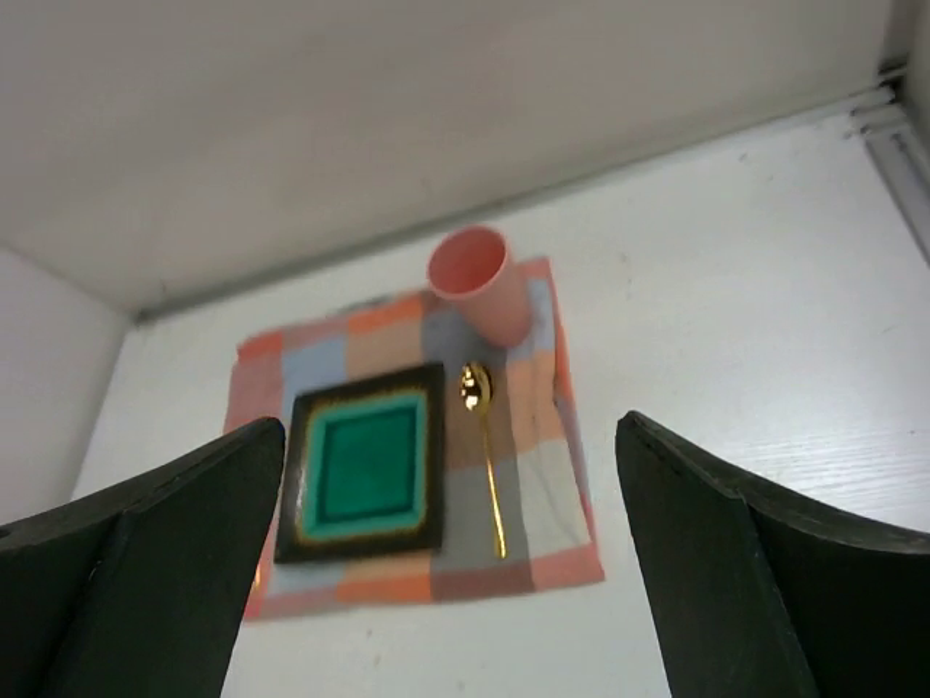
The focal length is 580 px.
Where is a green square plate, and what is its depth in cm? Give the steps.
Location: (366, 442)
Opposite edges: (359, 381), (359, 556)
Span in pixels = 556 - 381 = 175 px
Real span ≈ 20.1 cm
Depth = focal length * real span / span in pixels = 580 * 20.1 / 175 = 66.6 cm
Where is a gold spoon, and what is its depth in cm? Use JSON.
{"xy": [475, 388], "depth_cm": 61.7}
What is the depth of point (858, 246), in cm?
54.2
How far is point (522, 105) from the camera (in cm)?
64.6
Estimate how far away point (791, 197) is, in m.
0.595
